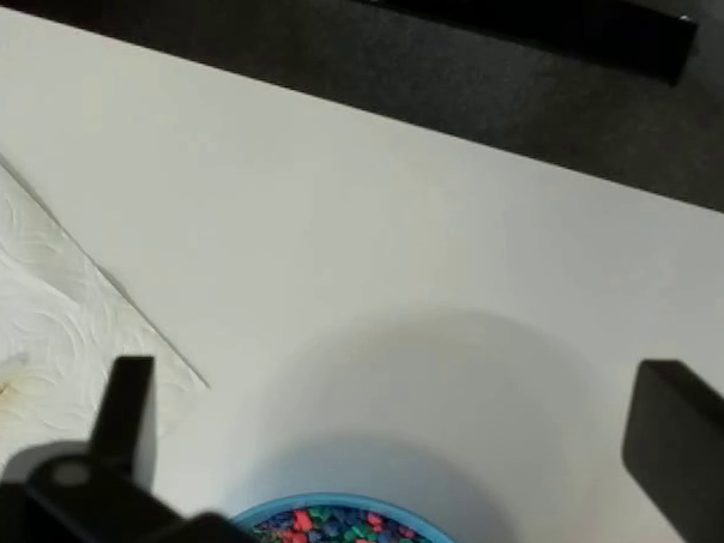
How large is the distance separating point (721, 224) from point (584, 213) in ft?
0.211

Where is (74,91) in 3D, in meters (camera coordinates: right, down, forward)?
(-0.154, -0.097, 0.459)

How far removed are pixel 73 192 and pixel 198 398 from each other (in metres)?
0.131

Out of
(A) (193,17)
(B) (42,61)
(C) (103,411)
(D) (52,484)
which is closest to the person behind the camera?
(D) (52,484)

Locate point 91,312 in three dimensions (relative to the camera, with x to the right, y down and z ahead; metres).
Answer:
(-0.147, 0.022, 0.461)

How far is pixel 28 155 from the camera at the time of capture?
45.9cm

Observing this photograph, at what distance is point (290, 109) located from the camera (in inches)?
18.16

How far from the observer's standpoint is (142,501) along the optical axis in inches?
4.14

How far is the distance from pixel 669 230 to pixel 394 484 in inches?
7.38

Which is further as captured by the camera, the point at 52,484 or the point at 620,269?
the point at 620,269

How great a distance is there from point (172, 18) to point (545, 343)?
864 millimetres

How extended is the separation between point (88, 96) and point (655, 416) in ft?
1.239

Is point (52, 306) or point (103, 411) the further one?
point (52, 306)

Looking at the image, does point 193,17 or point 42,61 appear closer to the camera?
point 42,61

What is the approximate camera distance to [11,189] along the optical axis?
459mm

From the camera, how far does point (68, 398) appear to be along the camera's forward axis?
0.462m

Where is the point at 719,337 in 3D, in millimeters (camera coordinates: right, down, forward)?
(174, 33, 468)

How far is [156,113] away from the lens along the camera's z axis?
18.11 inches

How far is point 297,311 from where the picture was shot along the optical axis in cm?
46.5

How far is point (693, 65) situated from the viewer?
117.5cm

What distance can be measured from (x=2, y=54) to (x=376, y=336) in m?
0.252

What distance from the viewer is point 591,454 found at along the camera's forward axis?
1.541 ft

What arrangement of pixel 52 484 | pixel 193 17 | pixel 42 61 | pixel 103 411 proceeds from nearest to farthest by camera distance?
pixel 52 484 → pixel 103 411 → pixel 42 61 → pixel 193 17
